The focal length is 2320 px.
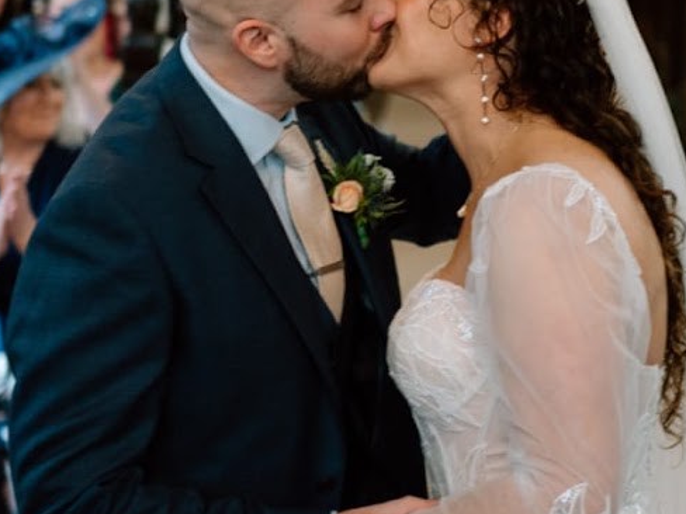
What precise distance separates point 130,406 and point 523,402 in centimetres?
42

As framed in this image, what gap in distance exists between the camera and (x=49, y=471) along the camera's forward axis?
248cm

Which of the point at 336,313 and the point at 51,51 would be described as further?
the point at 51,51

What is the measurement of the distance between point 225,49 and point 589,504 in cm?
63

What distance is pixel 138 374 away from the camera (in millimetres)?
2475

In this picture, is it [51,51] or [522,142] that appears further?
[51,51]

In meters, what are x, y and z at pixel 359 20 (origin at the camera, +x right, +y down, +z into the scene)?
(0.02, -0.26, 2.54)

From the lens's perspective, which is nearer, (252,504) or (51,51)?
(252,504)

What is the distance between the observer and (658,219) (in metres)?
2.66

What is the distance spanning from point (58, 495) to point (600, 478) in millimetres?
577

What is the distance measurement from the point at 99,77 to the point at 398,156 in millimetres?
3105

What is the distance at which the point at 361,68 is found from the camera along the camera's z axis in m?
2.57

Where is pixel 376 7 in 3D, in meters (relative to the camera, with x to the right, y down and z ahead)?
(0.04, -0.28, 2.57)

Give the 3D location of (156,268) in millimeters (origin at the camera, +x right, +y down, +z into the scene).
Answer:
(-199, 12, 2503)

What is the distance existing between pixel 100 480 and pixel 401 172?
0.81 metres

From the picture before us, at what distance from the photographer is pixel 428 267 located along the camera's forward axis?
28.7 feet

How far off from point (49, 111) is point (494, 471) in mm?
2243

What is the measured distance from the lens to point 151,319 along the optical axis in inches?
97.9

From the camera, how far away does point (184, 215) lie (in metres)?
2.53

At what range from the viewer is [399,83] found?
2.65 m

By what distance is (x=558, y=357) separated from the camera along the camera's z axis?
2493 millimetres
